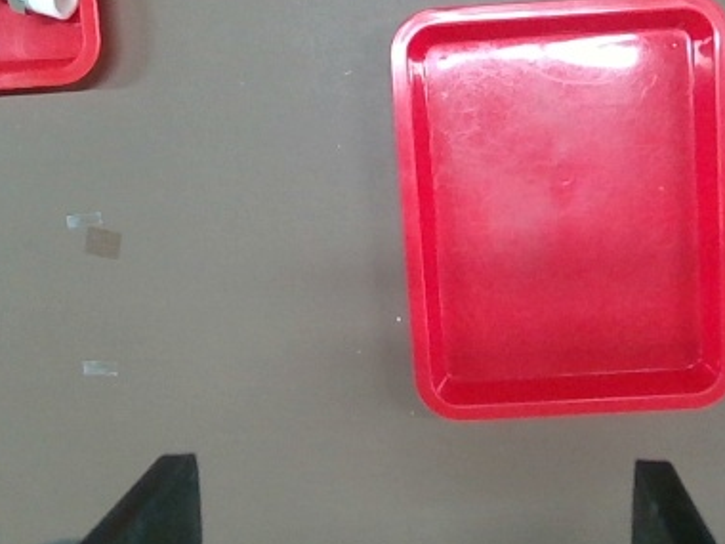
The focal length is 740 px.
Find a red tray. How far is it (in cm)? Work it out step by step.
Pixel: (567, 126)
Opposite edges: (558, 2), (580, 412)
Size in the image = sqrt((580 - 558)**2 + (412 - 2)**2) = 411 px
Actual size ~ 32.8 cm
Distance from the camera = focal length * actual size / size in the image = 740 * 32.8 / 411 = 59.1 cm
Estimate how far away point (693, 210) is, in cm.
61.0
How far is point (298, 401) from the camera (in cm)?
64.3
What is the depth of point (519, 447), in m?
0.64
